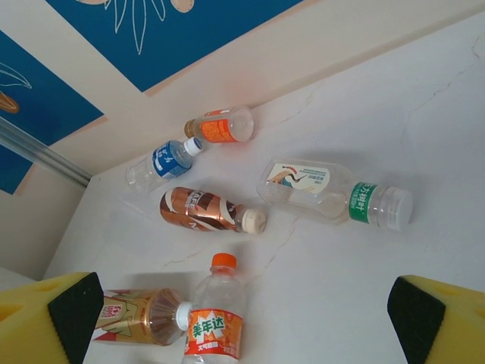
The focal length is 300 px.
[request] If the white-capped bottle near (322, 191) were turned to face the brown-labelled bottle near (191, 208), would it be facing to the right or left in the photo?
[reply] left
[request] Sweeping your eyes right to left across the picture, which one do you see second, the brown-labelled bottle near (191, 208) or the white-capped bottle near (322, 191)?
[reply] the brown-labelled bottle
